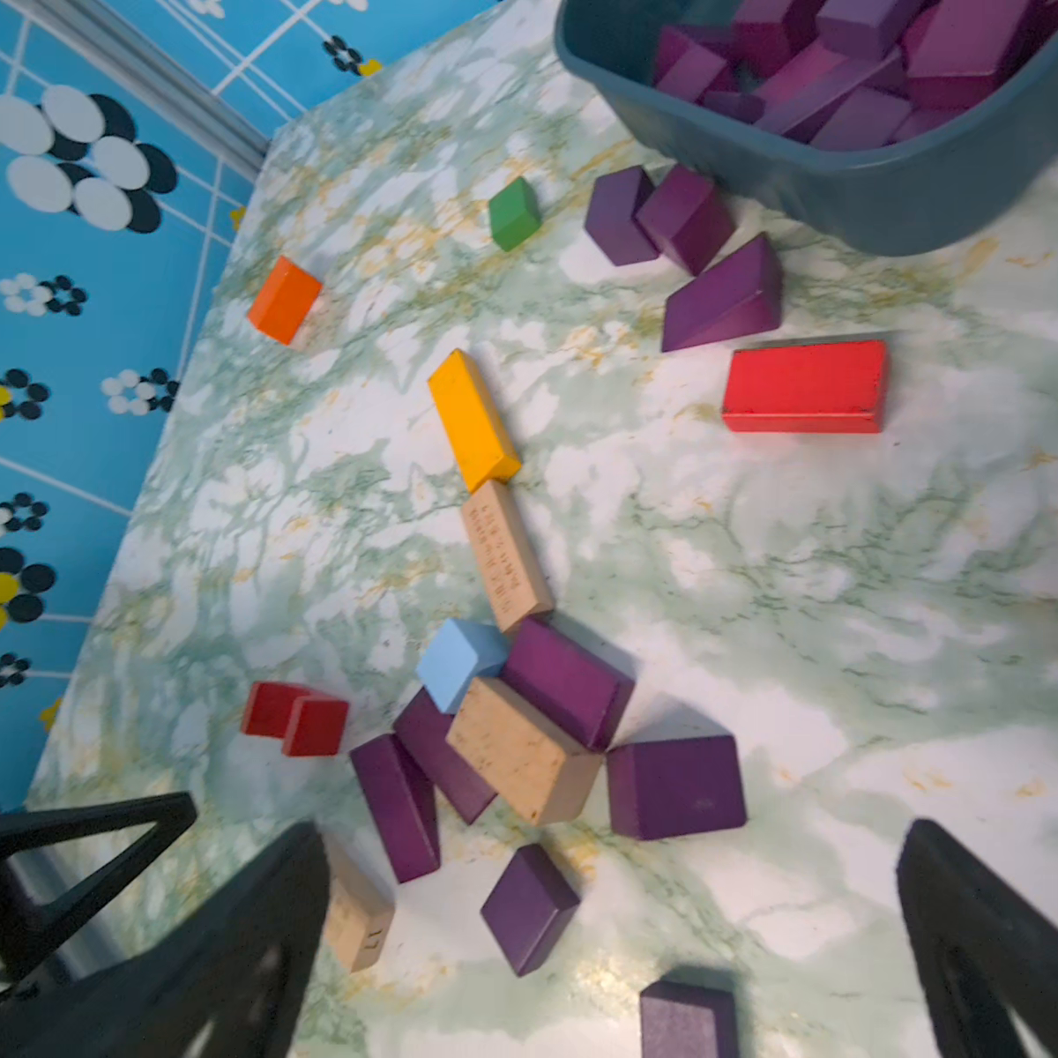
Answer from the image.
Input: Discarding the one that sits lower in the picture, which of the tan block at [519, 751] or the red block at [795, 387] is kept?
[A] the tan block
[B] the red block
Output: B
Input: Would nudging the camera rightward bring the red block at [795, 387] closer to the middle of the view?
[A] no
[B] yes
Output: B
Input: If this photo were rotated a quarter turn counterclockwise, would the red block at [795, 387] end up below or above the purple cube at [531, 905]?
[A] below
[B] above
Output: B
